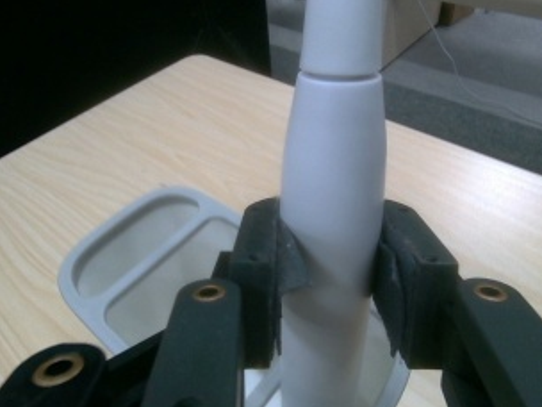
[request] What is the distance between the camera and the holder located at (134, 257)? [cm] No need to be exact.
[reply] It's about 19 cm away.
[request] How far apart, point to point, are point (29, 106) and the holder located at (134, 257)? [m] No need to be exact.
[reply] It comes to 0.87 m.
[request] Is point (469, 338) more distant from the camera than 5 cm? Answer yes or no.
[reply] yes
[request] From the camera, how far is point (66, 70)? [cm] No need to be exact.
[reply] 91 cm, roughly.
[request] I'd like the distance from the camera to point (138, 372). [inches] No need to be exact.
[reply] It's 3 in away.
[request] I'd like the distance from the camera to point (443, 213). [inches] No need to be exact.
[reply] Its depth is about 12 in.
